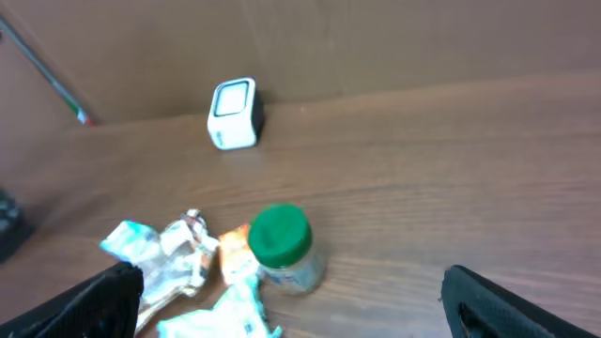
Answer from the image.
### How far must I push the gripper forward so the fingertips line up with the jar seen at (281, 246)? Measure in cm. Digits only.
16.3

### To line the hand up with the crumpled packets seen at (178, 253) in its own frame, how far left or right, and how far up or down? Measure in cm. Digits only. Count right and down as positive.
-15.6, 19.3

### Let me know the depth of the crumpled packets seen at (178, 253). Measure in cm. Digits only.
39.3

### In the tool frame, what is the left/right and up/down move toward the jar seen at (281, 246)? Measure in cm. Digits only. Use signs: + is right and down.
-1.7, 11.9

